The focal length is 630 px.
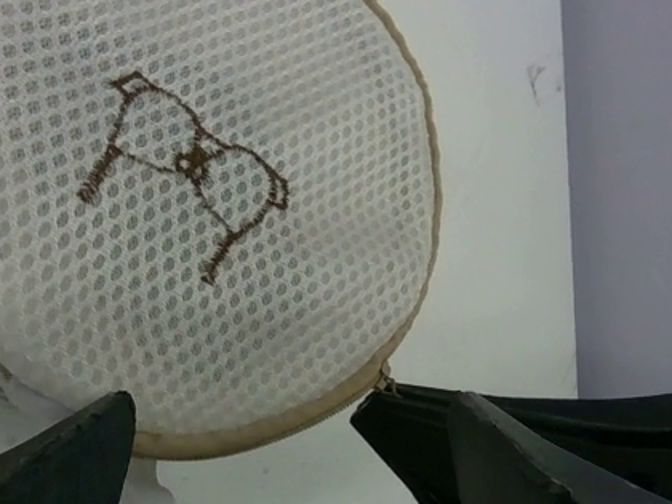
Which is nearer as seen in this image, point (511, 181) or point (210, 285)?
point (210, 285)

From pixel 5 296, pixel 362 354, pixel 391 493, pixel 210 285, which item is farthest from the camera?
pixel 391 493

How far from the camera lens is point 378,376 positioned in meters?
0.189

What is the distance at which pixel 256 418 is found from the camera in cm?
17.0

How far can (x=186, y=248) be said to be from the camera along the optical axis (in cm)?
16.3

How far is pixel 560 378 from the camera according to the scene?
2.325ft

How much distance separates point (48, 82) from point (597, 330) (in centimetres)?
75.2

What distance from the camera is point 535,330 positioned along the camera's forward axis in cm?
66.4

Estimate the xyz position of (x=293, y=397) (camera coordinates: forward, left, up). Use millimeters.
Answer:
(176, 12, -42)

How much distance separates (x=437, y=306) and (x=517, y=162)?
0.217 m

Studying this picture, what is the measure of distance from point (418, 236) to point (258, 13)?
8.3cm

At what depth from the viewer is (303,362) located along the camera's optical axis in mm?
178

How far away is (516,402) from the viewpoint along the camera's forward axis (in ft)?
0.588

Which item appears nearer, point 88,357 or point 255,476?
point 88,357

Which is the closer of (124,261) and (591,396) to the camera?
(124,261)

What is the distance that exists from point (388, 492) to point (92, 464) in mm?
373

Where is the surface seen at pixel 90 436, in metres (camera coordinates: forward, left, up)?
(0.113, 0.046, -0.034)

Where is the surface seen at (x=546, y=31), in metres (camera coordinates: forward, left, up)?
(0.731, -0.242, 0.252)

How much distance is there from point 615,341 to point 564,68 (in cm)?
35.1

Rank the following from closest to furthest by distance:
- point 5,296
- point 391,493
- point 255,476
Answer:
point 5,296
point 255,476
point 391,493

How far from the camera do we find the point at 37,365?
0.469 feet

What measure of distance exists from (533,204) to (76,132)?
59.4 cm

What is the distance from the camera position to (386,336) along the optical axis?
19.2cm
